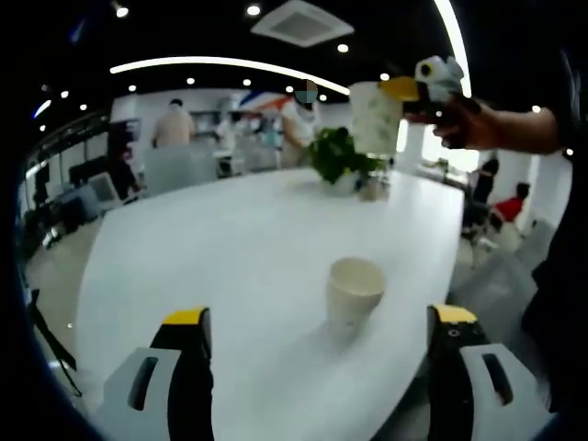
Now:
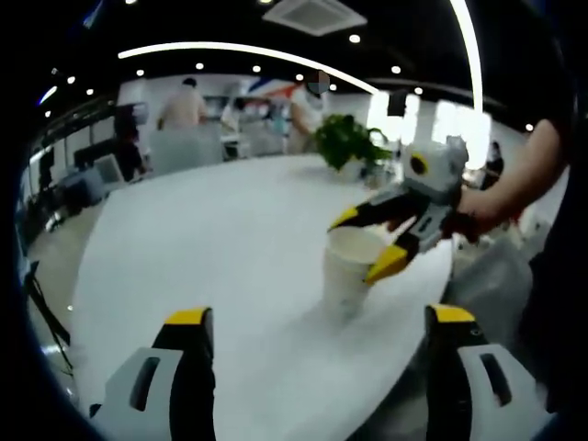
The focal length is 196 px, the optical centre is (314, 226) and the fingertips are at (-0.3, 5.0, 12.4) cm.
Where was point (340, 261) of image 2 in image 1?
[343, 291]
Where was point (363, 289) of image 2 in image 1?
[365, 311]
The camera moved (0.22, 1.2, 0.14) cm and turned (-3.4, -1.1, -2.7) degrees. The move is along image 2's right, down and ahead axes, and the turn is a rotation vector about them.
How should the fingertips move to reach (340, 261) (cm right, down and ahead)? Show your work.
In image 1: (343, 291)
Lens distortion: too large to triangulate
Estimated depth ≈ 20.4 cm
Right of the camera = (x - centre x) × depth / focal length = (340 - 314) × 20.4 / 196 = 2.7 cm
Down from the camera = (y - centre y) × depth / focal length = (261 - 226) × 20.4 / 196 = 3.6 cm
Offset = (right, down, depth) - fingertips = (2.7, 3.6, 20.4) - (-0.3, 5.0, 12.4) = (3.0, -1.4, 8.0) cm
Would the fingertips close on that exact spot? no
